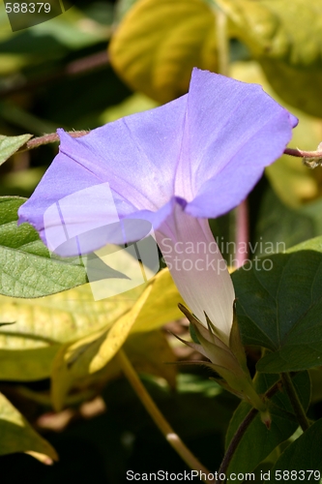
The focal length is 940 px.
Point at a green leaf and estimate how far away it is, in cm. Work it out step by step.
Location: (258, 431)
Endpoints: (230, 472), (304, 372)
Size in the image = √((304 - 230)² + (472 - 372)²) = 124 px
Real size ≈ 3.0 cm
Depth = focal length × real size / size in the image = 940 × 3.0 / 124 = 22.7 cm
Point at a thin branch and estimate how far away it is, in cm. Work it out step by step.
Location: (49, 139)
Endpoints: (19, 149), (88, 131)
Size in the image = √((88 - 19)² + (149 - 131)²) = 71 px
Real size ≈ 1.6 cm
Depth = focal length × real size / size in the image = 940 × 1.6 / 71 = 21.2 cm
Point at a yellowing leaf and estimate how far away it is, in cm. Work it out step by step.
Location: (114, 337)
Endpoints: (52, 386), (175, 287)
Size in the image = √((175 - 52)² + (386 - 287)²) = 158 px
Real size ≈ 4.2 cm
Depth = focal length × real size / size in the image = 940 × 4.2 / 158 = 25.0 cm
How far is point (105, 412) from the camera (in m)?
0.318
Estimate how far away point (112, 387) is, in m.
0.325
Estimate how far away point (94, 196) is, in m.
0.198
